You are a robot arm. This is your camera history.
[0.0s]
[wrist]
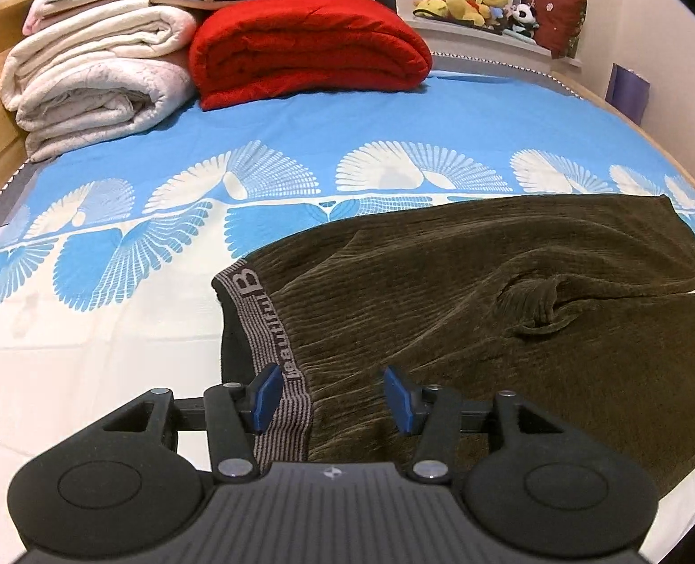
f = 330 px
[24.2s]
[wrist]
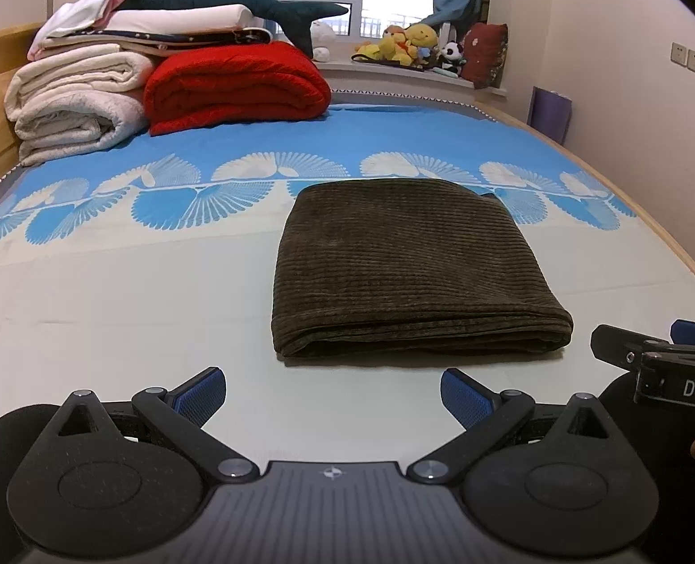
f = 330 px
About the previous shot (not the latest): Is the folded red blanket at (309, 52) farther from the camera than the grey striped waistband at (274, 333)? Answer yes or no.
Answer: Yes.
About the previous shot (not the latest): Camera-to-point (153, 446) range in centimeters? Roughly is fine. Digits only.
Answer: 6
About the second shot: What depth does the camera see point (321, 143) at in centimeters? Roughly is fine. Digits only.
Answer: 77
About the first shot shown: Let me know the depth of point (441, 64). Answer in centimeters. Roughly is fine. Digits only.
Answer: 93
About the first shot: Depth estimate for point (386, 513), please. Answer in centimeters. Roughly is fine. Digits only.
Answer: 5
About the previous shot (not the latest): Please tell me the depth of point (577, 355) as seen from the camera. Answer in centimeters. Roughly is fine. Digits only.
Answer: 25
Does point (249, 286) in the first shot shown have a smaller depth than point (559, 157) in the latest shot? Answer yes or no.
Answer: Yes.
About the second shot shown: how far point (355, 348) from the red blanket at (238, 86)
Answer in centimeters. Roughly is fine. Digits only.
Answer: 84
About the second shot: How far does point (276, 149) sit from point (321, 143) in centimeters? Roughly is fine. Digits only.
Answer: 12
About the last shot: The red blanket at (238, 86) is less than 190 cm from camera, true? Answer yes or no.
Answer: Yes.
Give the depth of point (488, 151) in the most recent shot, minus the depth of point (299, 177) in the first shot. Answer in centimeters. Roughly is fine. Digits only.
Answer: 41
